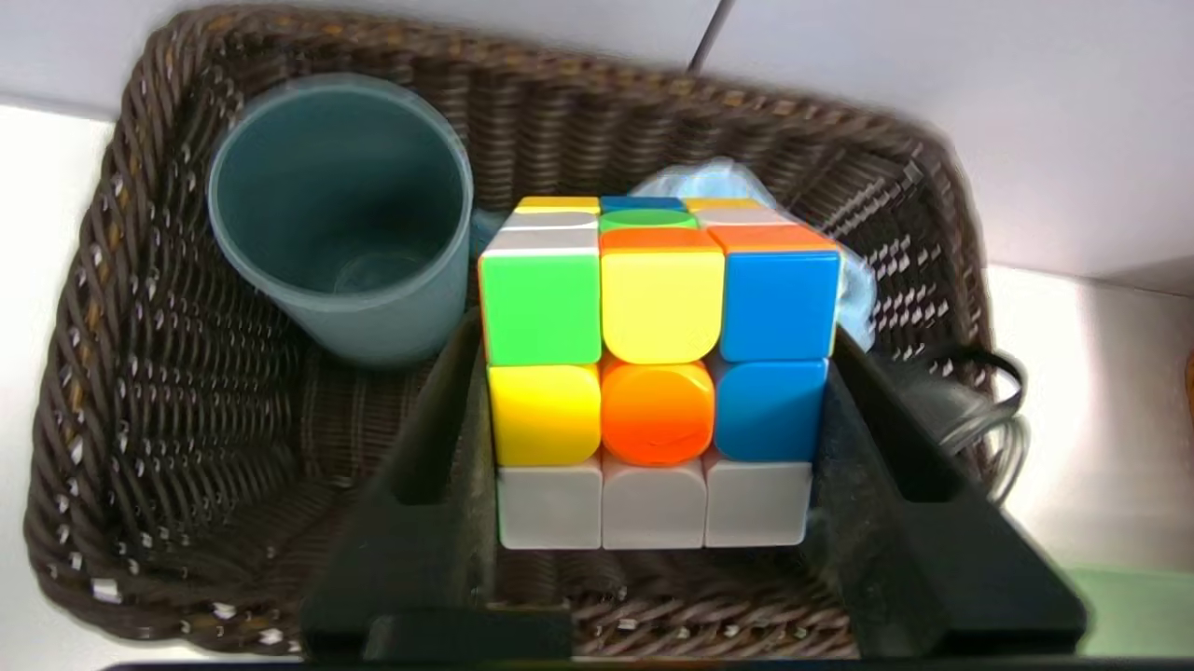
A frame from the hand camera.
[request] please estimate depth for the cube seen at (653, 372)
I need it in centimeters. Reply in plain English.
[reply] The cube seen at (653, 372) is at a depth of 9.3 cm.
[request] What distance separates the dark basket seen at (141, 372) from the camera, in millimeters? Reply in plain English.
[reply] The dark basket seen at (141, 372) appears at a camera distance of 186 mm.
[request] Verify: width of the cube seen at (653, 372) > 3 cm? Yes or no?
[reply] No.
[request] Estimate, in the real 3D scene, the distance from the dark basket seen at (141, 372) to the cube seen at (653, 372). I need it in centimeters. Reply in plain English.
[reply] As the crow flies, the dark basket seen at (141, 372) to the cube seen at (653, 372) is 17.6 cm.
